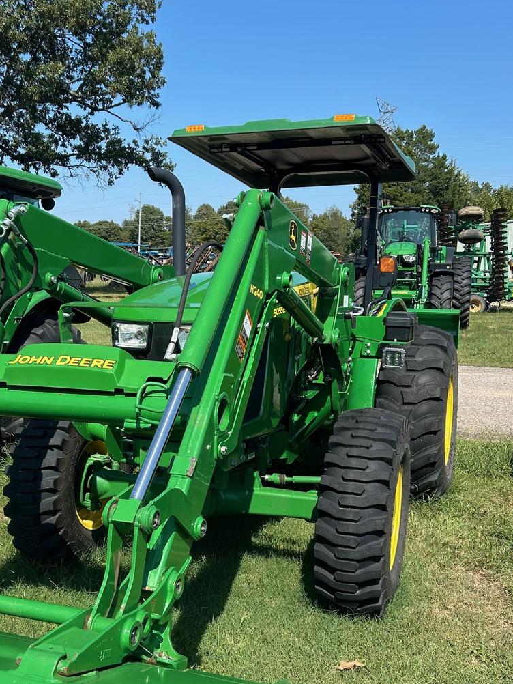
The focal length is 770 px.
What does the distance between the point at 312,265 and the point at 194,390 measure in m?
1.54

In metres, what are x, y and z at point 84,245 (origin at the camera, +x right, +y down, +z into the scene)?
(-1.15, -0.64, 5.18)

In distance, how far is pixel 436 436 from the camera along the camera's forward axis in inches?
205

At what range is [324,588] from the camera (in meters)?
3.64

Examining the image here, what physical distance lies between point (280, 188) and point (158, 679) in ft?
13.1

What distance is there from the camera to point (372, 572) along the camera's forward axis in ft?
11.7

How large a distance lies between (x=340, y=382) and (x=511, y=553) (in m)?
1.47

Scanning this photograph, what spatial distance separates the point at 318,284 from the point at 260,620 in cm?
193

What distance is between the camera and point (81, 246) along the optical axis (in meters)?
5.11

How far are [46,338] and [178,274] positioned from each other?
4.86 feet

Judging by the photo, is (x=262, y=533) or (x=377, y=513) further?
(x=262, y=533)

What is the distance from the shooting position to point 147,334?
385 cm

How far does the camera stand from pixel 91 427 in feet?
14.0

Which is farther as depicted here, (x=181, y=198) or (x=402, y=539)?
(x=181, y=198)

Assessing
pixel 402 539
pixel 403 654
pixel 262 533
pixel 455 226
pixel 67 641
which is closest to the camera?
pixel 67 641

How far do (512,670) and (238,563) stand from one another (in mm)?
1648

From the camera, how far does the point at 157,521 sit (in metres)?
2.39

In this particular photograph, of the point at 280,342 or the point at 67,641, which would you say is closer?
the point at 67,641

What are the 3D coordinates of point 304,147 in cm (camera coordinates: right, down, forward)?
(28, -116, 476)

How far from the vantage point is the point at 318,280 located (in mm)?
4427

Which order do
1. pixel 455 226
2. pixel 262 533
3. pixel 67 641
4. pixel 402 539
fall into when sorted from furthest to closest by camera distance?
pixel 455 226, pixel 262 533, pixel 402 539, pixel 67 641

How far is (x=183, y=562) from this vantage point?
256 centimetres

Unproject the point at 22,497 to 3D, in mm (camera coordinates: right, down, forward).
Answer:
(-1271, 844, 4070)
